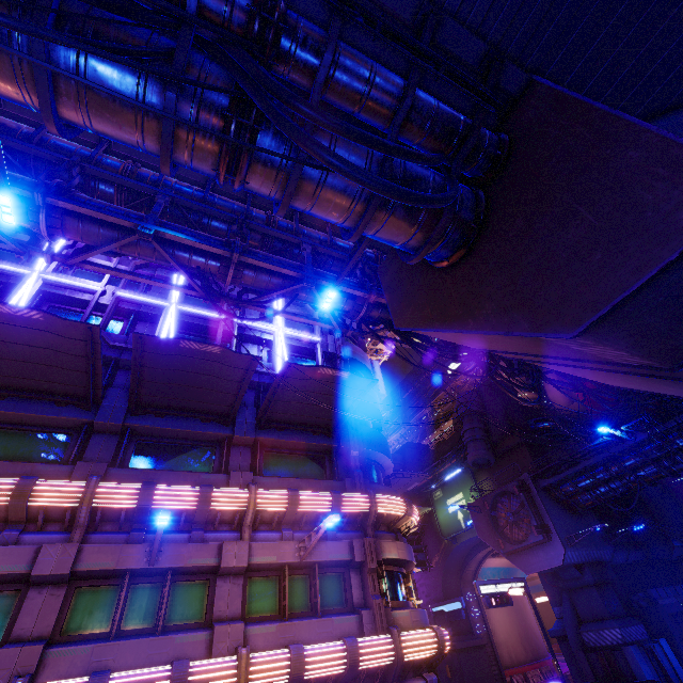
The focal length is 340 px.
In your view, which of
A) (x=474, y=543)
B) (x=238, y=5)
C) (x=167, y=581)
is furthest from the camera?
(x=474, y=543)

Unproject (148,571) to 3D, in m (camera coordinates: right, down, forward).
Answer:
(-6.00, 7.16, 10.63)

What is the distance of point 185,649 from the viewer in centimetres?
970

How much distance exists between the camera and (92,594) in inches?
399

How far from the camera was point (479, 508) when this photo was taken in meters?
30.4

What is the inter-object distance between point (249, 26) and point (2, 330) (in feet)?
36.1

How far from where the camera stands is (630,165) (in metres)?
4.74

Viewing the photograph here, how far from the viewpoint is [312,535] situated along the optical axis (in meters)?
12.0

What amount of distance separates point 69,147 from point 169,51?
915cm

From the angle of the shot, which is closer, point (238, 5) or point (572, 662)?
point (238, 5)

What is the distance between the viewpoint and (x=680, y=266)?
13.9ft

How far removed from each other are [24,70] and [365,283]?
10040 millimetres

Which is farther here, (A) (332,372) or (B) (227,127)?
(A) (332,372)

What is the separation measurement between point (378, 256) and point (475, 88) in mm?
9214

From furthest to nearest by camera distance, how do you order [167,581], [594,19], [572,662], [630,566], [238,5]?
1. [630,566]
2. [572,662]
3. [167,581]
4. [594,19]
5. [238,5]

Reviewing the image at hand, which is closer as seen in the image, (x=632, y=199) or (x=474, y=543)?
(x=632, y=199)

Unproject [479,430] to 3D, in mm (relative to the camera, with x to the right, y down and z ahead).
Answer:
(14632, 9435, 36156)

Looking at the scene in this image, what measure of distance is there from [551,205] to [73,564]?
1485 cm

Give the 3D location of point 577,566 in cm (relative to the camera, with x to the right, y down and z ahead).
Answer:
(1734, 1648, 2505)

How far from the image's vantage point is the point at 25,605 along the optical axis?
924 cm

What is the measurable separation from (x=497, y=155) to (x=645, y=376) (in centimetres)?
586

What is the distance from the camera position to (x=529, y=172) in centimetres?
632

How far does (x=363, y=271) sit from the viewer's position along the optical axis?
15.2m
